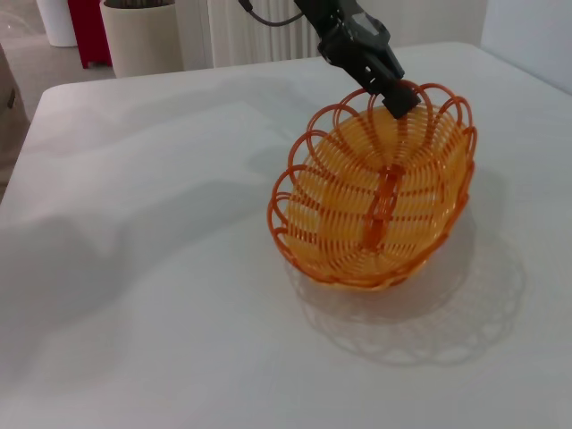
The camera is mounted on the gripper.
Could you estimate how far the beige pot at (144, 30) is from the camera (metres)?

1.878

